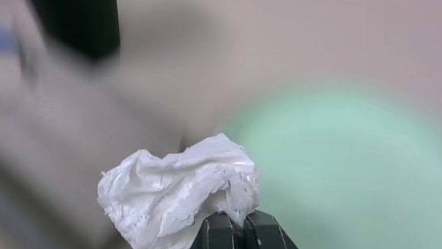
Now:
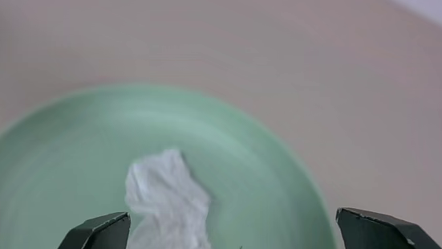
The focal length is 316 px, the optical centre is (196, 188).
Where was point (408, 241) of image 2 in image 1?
on the gripper
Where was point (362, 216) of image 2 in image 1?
on the gripper
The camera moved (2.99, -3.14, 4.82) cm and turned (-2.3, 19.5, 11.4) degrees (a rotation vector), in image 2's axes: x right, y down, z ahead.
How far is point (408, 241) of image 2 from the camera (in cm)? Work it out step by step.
In image 1: it moves with the camera, so can't triangulate
Depth: about 7.1 cm
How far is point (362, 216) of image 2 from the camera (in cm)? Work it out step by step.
In image 1: it moves with the camera, so can't triangulate
Depth: about 8.9 cm
